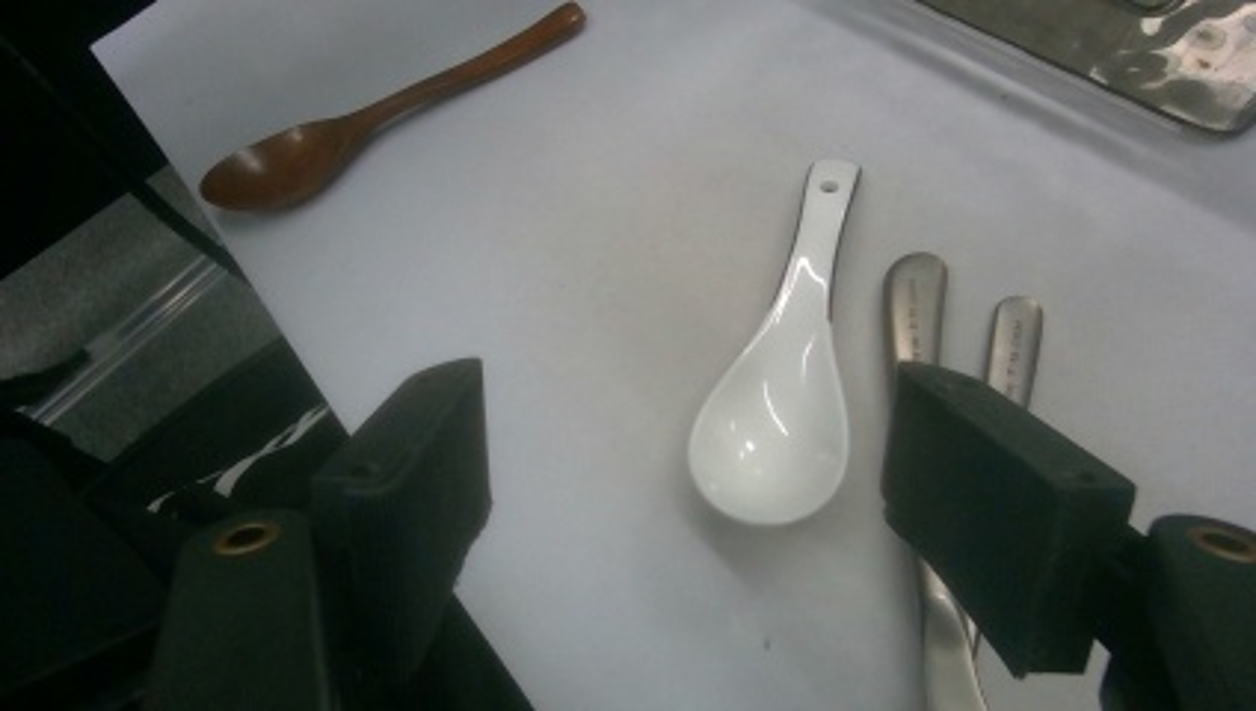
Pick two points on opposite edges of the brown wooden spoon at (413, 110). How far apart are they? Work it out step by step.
Real size ≈ 16.4 cm
Endpoints: (211, 202), (554, 47)
Apparent size = √((554 − 211)² + (202 − 47)²) = 376 px
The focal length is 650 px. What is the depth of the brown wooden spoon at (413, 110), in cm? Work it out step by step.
Distance from the camera = focal length × real size ÷ apparent size = 650 × 16.4 ÷ 376 = 28.4 cm
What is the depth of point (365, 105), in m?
0.299
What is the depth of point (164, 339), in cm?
116.9
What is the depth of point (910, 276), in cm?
20.1
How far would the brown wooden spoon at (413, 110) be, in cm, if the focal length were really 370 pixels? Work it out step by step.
Distance from the camera = focal length × real size ÷ apparent size = 370 × 16.4 ÷ 376 = 16.1 cm
